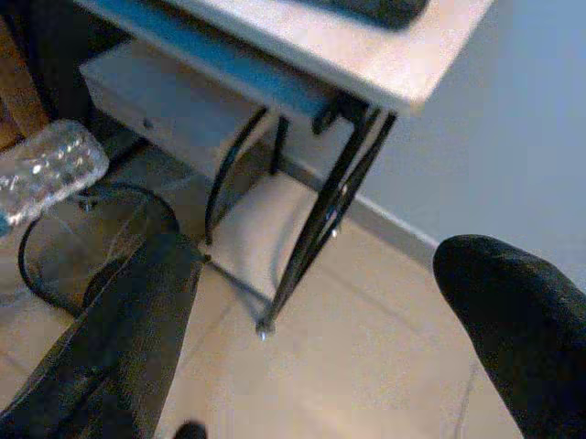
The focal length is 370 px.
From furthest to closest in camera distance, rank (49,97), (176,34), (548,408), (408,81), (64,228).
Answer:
1. (64,228)
2. (49,97)
3. (176,34)
4. (408,81)
5. (548,408)

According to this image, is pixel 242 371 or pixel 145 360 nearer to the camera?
pixel 145 360

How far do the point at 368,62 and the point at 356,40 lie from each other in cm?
2.4

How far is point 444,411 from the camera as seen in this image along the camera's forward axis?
0.808 meters

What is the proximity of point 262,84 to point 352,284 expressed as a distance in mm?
734

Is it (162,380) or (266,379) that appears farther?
(266,379)

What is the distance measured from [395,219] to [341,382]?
0.411 m

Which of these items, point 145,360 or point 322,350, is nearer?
point 145,360

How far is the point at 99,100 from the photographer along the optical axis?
72.7cm

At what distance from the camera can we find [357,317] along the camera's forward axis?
0.901 metres

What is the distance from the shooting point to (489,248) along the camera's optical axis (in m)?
0.083

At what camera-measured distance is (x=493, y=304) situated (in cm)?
7.9

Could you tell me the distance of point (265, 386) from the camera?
2.609 ft

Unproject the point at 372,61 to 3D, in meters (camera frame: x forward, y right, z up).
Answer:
(0.245, 0.052, 0.102)

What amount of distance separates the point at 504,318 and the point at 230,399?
805 mm

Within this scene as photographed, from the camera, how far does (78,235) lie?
887 millimetres

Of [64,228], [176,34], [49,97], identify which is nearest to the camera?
[176,34]

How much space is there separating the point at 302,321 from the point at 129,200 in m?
0.540

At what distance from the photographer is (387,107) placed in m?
0.233

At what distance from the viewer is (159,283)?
0.075m

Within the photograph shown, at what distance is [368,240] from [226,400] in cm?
53.8

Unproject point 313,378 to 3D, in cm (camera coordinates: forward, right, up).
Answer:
(81.6, 4.5, -36.0)

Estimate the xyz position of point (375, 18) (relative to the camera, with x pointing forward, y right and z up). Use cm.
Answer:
(25.5, 5.7, 13.6)
